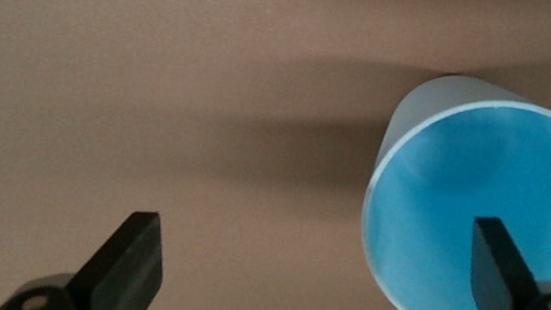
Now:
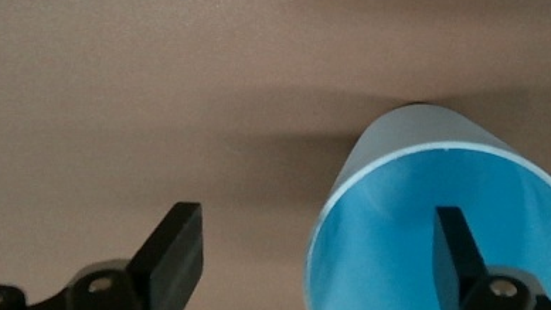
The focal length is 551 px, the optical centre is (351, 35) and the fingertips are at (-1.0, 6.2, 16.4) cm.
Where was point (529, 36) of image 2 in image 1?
out of view
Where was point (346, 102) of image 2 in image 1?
[381, 73]
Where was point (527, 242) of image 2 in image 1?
out of view
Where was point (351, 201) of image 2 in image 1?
[391, 163]
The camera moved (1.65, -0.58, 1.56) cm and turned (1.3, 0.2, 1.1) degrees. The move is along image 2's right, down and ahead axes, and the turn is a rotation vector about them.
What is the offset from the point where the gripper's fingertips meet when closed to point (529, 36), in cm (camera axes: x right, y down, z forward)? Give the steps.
Same point in image 1: out of view, so can't triangulate
Depth: about 21.8 cm
Right of the camera = (x - centre x) * depth / focal length = (529 - 351) * 21.8 / 551 = 7.0 cm
Down from the camera = (y - centre y) * depth / focal length = (36 - 35) * 21.8 / 551 = 0.0 cm
From the fingertips = (right, down, depth) - fingertips = (7.0, 0.0, 21.8) - (-1.0, 6.2, 16.4) = (8.0, -6.2, 5.4) cm
Between the fingers? no
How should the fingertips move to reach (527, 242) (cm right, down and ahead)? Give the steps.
Same point in image 1: out of view, so can't triangulate
Depth: about 18.2 cm
Right of the camera = (x - centre x) * depth / focal length = (527 - 351) * 18.2 / 551 = 5.8 cm
Down from the camera = (y - centre y) * depth / focal length = (242 - 35) * 18.2 / 551 = 6.8 cm
From the fingertips = (right, down, depth) - fingertips = (5.8, 6.8, 18.2) - (-1.0, 6.2, 16.4) = (6.8, 0.6, 1.8) cm
Between the fingers? no
